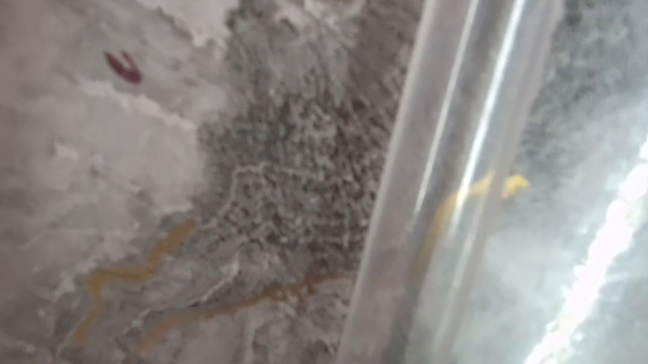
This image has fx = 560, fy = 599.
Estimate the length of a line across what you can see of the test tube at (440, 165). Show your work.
Physical size: about 1.8 cm
Edges: (389, 151), (516, 186)
Size in the image = sqrt((516 - 389)^2 + (186 - 151)^2) = 132 px
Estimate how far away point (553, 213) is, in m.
0.078
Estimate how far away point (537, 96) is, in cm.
7.3
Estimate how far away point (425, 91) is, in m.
0.073
